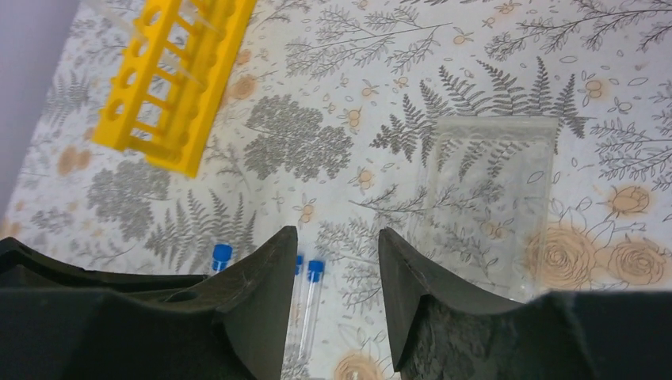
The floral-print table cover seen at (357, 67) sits twenty-two centimetres from the gripper's fingertips.
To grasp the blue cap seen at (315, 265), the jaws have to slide left.
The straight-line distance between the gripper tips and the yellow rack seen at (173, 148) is thirty centimetres.
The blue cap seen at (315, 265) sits twenty-nine centimetres from the camera.
